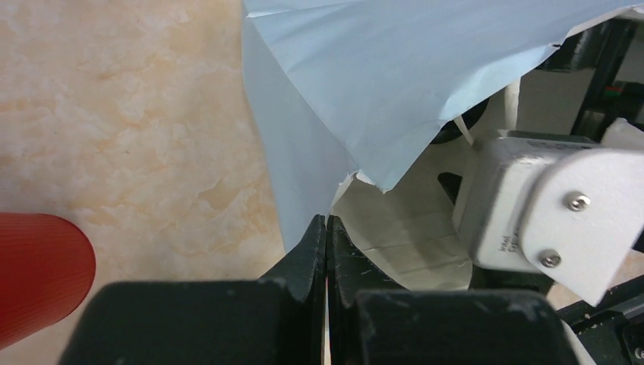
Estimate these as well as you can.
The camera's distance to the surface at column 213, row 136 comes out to 13.8 in.
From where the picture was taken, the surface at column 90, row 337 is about 1.2 in away.
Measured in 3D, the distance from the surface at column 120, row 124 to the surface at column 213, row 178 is 4.3 in.
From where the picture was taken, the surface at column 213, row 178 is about 13.6 in away.
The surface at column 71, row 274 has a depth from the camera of 10.9 in.
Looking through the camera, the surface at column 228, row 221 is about 13.5 in away.
